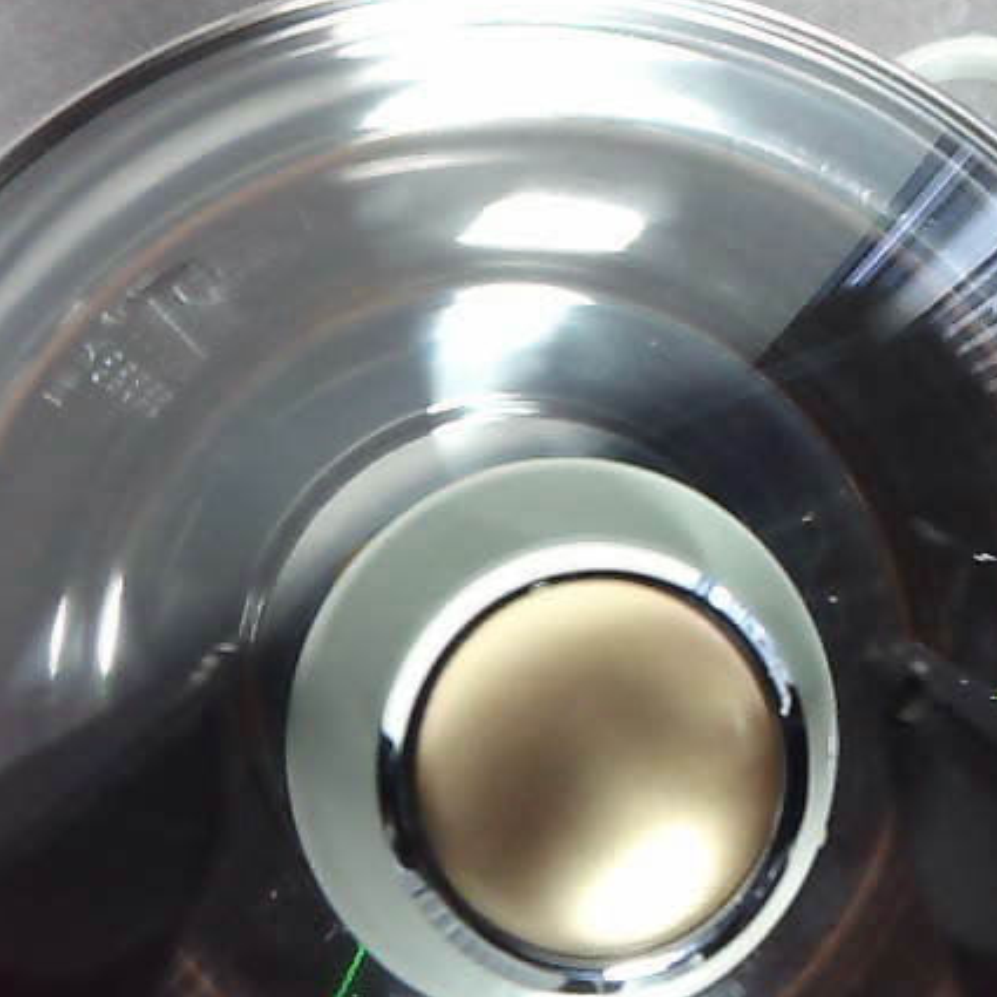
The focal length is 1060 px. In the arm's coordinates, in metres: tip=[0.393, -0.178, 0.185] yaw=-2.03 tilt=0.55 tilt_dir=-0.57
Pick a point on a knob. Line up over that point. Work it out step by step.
Knob: at (599, 763)
Going straight down, the gripper lands at: (556, 671)
Error right in the picture ≈ 0.003 m
Error up in the picture ≈ -0.010 m
Picture right, in the arm's axes = (cos(yaw), sin(yaw)) = (cos(-2.03), sin(-2.03)) = (-0.443, -0.896)
Picture up, in the arm's axes = (-sin(yaw), cos(yaw)) = (0.896, -0.443)
Move = error right × picture right + error up × picture up = 0.003 × (-0.443, -0.896) + (-0.010) × (0.896, -0.443) = (-0.010, 0.002) m
Goal = tip + move = (0.393, -0.178) + (-0.010, 0.002) = (0.383, -0.176) m
Length of the move = √((-0.010)² + 0.002²) = 0.010 m
Lined up to begin with (within 0.02 m)? 0.010 < 0.02, so yes
